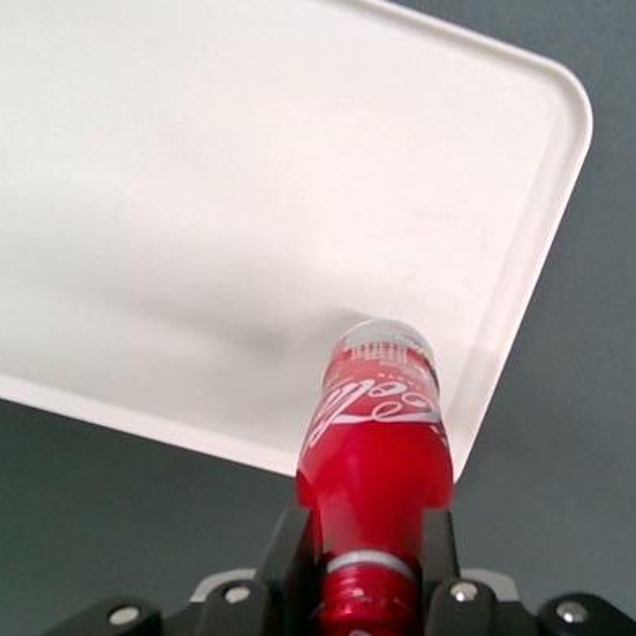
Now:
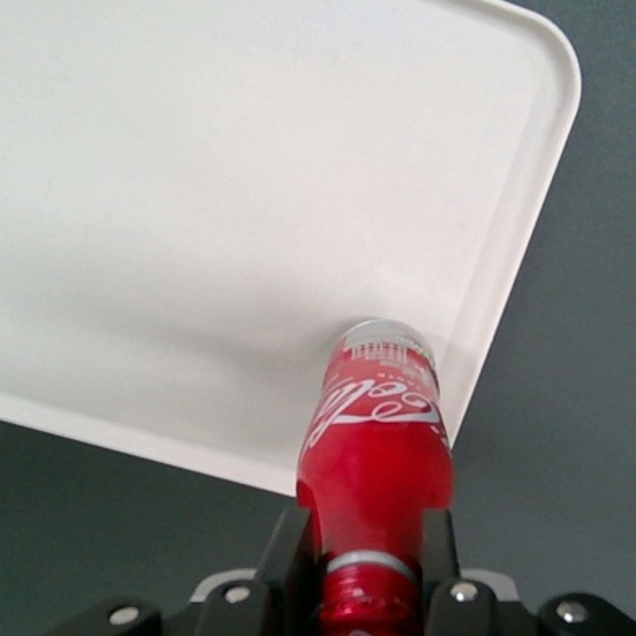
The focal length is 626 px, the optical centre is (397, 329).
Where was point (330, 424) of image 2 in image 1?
moved
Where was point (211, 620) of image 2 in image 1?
on the gripper
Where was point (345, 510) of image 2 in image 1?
moved
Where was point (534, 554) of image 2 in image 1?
[545, 539]
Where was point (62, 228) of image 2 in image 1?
[128, 249]
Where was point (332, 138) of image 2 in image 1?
[370, 170]
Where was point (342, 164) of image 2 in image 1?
[378, 193]
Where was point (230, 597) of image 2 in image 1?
on the gripper
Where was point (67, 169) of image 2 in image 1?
[133, 197]
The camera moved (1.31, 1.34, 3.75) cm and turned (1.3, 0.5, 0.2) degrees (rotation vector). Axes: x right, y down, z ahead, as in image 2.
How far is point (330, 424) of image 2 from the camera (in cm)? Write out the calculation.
Same point in image 1: it moved, so can't triangulate
Depth by eye ≈ 18.6 cm
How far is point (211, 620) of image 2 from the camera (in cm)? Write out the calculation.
Same point in image 1: it moves with the camera, so can't triangulate
Depth by eye ≈ 10.0 cm
